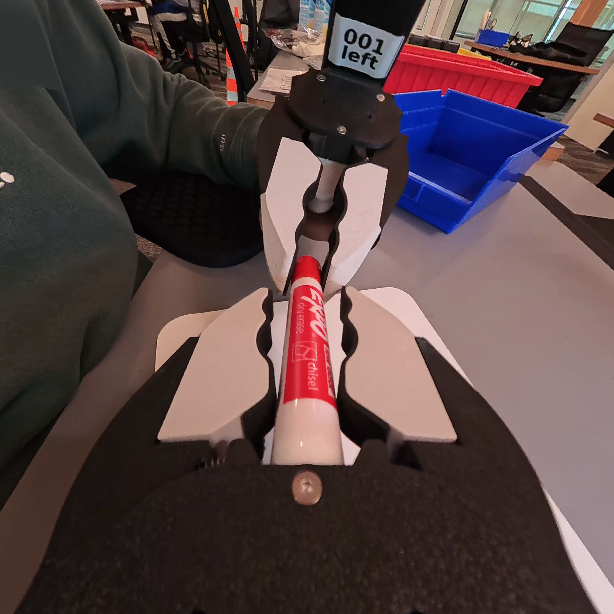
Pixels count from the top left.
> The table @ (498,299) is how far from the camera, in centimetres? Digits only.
27.9
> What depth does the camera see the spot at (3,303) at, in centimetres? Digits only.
13.9
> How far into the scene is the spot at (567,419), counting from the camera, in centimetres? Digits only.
19.8
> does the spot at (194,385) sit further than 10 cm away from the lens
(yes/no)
No
